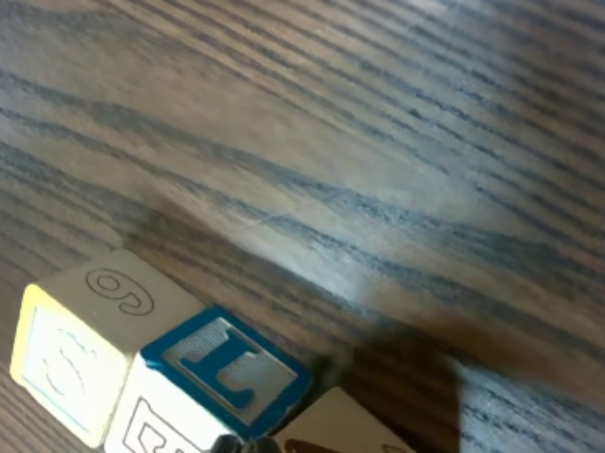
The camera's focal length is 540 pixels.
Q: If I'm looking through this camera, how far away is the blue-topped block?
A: 11.3 centimeters
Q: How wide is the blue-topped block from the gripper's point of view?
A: 3.0 centimeters
